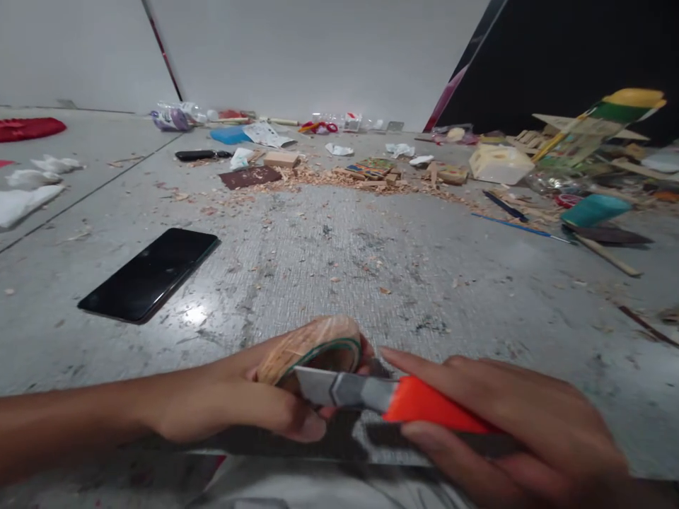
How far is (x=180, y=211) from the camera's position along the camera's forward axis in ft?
1.135

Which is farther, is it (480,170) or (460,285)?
(480,170)

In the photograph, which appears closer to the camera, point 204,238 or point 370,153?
point 204,238

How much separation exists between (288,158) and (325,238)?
33.7 cm

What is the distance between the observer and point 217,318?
0.760ft

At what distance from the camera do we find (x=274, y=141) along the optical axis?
61.8cm

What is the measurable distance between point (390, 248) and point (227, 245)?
9.46 inches

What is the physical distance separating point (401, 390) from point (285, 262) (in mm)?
219

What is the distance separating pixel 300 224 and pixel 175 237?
0.601ft

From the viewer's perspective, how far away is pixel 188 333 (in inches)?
8.48

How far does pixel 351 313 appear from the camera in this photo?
265mm

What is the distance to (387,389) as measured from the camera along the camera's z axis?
0.130 m

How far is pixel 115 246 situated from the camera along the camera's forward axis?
27.6 centimetres

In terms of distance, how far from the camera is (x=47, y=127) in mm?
524

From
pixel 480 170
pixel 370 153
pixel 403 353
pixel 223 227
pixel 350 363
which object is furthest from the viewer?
pixel 370 153

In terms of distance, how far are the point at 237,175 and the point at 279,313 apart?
40.4 centimetres

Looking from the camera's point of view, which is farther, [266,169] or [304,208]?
[266,169]

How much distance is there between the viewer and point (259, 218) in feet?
1.197

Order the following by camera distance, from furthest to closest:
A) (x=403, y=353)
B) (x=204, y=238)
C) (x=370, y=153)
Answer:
(x=370, y=153), (x=204, y=238), (x=403, y=353)

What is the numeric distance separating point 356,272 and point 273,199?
24.5cm

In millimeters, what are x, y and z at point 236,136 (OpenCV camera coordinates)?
(-295, -448, 609)

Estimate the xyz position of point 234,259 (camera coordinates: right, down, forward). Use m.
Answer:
(-0.144, 0.008, 0.294)

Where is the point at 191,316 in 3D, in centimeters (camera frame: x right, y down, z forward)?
(-15.9, 8.8, 22.8)
